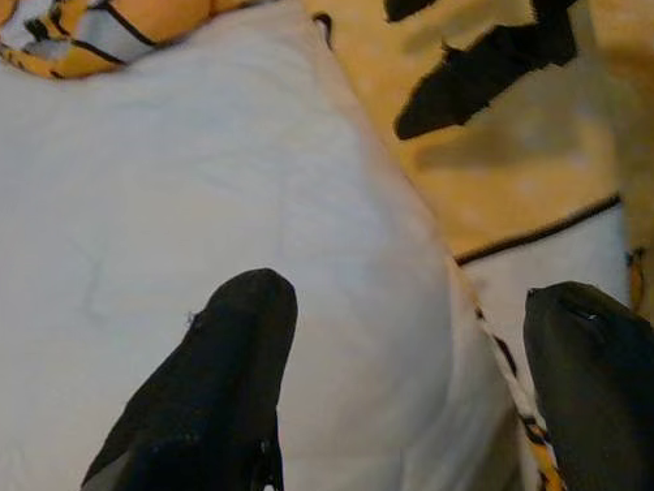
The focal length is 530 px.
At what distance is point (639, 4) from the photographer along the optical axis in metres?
0.328

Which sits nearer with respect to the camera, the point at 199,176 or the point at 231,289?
the point at 231,289

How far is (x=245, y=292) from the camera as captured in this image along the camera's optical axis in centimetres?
8.7

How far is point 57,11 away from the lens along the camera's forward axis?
1.568ft

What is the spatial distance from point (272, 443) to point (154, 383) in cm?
2.6

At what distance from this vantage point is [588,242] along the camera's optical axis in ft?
0.827

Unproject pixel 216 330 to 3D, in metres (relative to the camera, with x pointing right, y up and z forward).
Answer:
(-0.016, -0.012, 0.078)

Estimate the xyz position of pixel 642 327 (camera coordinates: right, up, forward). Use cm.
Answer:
(4.6, -1.2, 7.4)

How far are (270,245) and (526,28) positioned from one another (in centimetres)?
16.7

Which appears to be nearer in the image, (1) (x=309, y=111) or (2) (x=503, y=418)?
(2) (x=503, y=418)

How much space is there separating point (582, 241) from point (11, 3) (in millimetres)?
556

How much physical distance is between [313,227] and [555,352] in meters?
0.218

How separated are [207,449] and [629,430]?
0.051 m

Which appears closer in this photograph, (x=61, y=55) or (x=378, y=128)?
(x=378, y=128)

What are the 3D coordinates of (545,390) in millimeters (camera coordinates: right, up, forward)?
(38, -25, 90)

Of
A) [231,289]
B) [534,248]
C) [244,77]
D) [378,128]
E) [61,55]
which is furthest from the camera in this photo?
[61,55]

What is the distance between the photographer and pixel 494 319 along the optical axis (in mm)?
267

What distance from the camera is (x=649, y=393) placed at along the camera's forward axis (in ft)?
0.207

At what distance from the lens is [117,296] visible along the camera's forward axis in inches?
12.13

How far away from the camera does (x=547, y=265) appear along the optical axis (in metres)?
0.256

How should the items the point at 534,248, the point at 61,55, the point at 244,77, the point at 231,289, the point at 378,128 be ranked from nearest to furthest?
the point at 231,289, the point at 534,248, the point at 378,128, the point at 244,77, the point at 61,55

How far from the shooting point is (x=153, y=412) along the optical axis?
6.5cm

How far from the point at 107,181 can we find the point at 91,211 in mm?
25
